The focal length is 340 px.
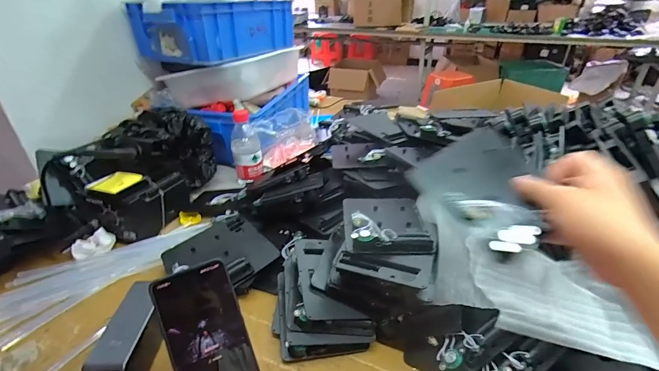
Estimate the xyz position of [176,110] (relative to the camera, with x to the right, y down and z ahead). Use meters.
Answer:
(-0.345, -0.170, 0.767)

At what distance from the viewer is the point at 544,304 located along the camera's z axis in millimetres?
364

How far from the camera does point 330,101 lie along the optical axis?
4.410 ft

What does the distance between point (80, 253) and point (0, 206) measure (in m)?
0.187

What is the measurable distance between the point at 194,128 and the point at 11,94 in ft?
1.133

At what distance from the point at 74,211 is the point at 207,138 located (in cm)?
29.7

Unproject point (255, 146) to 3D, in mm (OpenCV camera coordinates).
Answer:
(-170, -90, 782)

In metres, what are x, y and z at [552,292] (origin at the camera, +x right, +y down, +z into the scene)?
(0.248, 0.119, 0.377)

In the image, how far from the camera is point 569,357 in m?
0.348

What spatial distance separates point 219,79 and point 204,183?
324 mm

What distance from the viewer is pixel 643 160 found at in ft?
1.570

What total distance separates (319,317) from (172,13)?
0.719 m

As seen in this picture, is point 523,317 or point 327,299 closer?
point 523,317

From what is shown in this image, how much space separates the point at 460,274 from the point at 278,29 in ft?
2.701

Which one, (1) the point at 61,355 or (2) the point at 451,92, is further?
(2) the point at 451,92

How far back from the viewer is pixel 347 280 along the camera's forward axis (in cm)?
42.0

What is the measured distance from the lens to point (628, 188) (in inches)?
11.38

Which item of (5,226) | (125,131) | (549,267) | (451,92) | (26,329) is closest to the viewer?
(549,267)

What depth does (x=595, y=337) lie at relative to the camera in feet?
1.069

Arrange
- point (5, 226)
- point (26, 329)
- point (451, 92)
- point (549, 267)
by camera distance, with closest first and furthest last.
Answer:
point (549, 267), point (26, 329), point (5, 226), point (451, 92)

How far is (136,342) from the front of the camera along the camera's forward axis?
0.392 m

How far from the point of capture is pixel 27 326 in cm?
46.9

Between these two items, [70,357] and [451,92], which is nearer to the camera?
[70,357]
